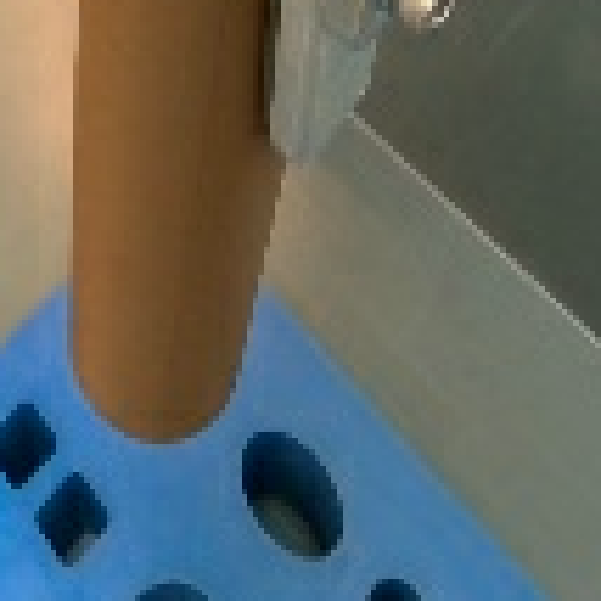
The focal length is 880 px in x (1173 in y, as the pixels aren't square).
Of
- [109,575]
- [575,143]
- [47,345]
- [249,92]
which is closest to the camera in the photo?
[249,92]

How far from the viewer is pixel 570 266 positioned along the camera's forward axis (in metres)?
0.45

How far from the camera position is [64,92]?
49.4 centimetres

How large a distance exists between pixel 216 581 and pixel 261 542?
0.068 ft

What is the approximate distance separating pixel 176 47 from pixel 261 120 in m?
0.02

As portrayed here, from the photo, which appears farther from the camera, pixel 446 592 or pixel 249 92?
pixel 446 592

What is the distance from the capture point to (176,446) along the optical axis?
358 millimetres

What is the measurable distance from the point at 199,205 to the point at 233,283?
2.2 centimetres

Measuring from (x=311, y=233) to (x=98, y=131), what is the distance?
33.0cm

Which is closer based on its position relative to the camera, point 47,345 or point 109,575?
point 109,575

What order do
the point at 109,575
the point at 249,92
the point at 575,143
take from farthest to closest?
the point at 575,143 > the point at 109,575 > the point at 249,92

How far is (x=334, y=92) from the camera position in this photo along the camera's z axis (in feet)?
0.43

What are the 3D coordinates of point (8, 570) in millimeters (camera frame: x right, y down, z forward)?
(-112, 78, 331)

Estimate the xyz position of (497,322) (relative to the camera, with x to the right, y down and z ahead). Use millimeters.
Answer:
(95, 7, 457)

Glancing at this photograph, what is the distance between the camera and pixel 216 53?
12.5cm

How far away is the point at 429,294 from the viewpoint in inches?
18.09

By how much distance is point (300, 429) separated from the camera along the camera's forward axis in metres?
0.37

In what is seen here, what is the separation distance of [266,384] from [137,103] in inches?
9.74

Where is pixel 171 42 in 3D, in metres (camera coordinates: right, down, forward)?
(-0.018, -0.028, 0.123)

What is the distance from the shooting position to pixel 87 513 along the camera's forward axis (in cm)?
36.9

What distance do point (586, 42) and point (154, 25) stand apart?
0.33 m

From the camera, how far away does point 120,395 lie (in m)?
0.18

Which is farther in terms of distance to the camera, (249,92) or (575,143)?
(575,143)
